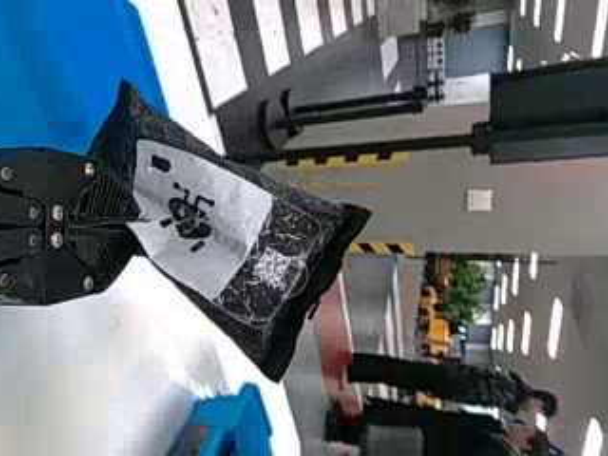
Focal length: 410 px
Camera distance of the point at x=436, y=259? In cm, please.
730.3 centimeters

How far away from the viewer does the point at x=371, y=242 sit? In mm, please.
2691 millimeters

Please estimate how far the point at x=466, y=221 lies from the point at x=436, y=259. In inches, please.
199.4 inches

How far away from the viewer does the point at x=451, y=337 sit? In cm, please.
761.8 centimeters

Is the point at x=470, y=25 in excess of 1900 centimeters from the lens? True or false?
False

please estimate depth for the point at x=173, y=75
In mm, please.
475 millimeters

